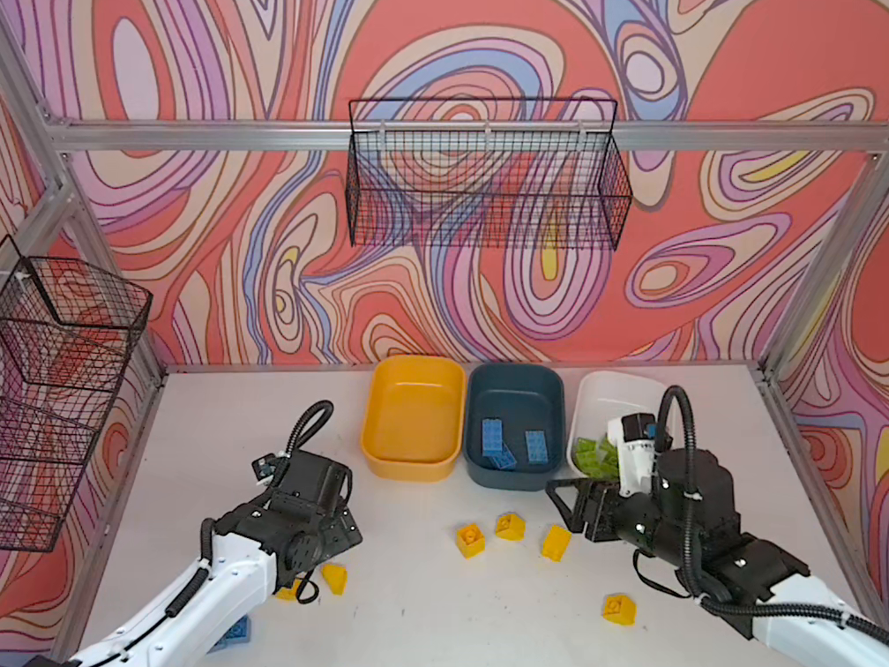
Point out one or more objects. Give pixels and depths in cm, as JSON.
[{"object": "yellow plastic bin", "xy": [412, 431], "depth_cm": 112.9}]
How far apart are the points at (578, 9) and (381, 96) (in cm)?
28.5
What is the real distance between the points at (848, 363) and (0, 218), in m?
1.281
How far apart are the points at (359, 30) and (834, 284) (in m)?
0.873
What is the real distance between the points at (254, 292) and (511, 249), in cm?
46.6
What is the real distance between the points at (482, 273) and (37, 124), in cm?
69.7
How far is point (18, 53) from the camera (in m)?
0.844
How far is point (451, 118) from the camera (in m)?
0.943
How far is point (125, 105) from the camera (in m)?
0.912
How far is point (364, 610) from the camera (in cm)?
92.7
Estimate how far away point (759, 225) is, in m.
1.070
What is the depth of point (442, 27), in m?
0.851
